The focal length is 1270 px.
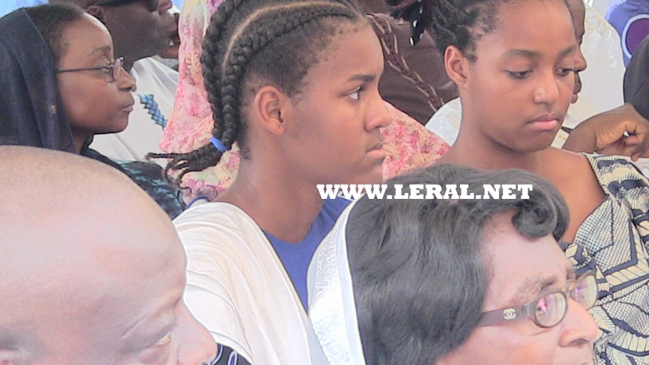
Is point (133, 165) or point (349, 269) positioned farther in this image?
point (133, 165)

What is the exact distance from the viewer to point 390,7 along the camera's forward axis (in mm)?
2599

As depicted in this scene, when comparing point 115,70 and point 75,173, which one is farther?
point 115,70

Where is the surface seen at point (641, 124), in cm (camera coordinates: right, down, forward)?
(66, -12, 260)

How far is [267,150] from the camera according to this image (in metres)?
2.04

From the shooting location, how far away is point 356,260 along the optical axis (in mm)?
1522

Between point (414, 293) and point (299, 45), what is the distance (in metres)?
0.65

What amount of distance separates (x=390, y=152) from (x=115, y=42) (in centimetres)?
120

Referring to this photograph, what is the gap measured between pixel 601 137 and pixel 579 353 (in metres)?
1.12

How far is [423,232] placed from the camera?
59.3 inches

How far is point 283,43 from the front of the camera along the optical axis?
205 cm

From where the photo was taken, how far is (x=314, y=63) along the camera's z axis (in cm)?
202

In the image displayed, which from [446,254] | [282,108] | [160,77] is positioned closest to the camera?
[446,254]

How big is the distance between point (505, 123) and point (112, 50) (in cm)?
98

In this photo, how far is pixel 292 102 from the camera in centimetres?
203

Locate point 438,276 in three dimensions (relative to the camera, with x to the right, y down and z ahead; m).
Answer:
(0.14, 0.11, 1.50)

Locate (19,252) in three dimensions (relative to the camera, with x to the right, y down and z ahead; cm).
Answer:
(-26, 6, 114)

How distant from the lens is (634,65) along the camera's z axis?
289 cm

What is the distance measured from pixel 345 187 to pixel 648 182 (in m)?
0.62

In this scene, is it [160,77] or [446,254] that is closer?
[446,254]

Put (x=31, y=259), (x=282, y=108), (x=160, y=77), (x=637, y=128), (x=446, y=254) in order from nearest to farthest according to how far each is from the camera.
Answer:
1. (x=31, y=259)
2. (x=446, y=254)
3. (x=282, y=108)
4. (x=637, y=128)
5. (x=160, y=77)

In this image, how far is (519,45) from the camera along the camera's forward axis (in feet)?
7.37

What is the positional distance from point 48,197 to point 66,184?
23 millimetres
